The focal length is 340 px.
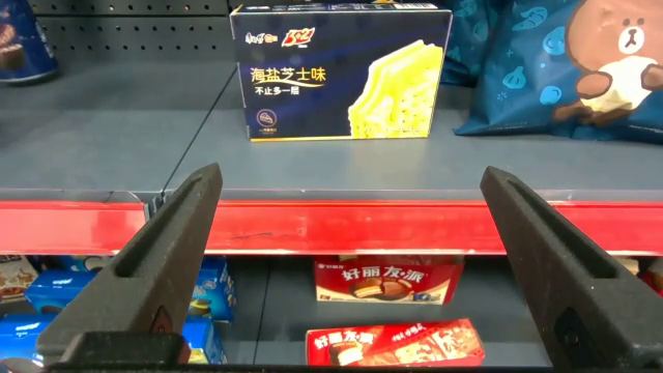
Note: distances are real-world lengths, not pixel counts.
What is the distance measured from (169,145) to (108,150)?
5.2 centimetres

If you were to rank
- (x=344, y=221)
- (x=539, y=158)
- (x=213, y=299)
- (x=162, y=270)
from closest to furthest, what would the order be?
(x=162, y=270) < (x=344, y=221) < (x=539, y=158) < (x=213, y=299)

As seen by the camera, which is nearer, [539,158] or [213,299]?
[539,158]

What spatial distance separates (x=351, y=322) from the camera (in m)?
0.608

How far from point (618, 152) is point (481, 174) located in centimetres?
13.1

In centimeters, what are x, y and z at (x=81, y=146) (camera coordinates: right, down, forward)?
(-22.3, -3.6, 30.0)

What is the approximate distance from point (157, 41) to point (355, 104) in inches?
13.28

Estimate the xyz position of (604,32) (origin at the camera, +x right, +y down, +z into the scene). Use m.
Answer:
(0.204, -0.115, 0.249)

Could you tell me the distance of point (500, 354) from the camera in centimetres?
56.7

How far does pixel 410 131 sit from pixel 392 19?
3.96 inches

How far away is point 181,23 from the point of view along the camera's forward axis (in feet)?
1.466

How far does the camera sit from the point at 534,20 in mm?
270

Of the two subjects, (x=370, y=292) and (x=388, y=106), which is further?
(x=370, y=292)

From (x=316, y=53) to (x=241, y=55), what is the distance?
0.056m

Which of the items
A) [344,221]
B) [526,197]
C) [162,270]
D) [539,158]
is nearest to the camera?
[162,270]

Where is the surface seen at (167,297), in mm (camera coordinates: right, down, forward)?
(-39, 27, 81)

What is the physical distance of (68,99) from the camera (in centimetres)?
37.3

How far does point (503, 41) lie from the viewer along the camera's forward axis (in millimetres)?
296

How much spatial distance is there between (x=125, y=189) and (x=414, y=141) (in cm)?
24.3

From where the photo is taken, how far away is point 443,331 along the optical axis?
0.485 metres

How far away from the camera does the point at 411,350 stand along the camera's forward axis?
46.1 centimetres

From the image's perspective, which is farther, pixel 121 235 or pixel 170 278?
pixel 121 235

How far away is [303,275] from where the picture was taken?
691 millimetres
